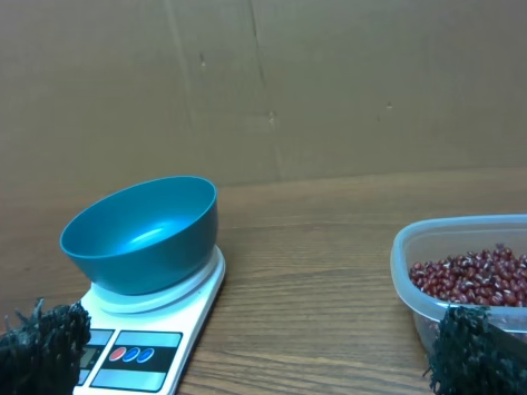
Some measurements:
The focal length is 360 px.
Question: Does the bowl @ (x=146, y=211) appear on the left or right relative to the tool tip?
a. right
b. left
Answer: b

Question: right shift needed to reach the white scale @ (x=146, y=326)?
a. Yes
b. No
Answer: b

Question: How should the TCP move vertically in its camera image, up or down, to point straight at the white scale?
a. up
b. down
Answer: b

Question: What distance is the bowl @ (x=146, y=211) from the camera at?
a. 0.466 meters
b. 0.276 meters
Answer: a

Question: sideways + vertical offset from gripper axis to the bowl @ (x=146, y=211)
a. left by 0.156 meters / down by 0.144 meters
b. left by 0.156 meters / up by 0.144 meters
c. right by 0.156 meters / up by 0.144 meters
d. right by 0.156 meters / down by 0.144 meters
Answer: a

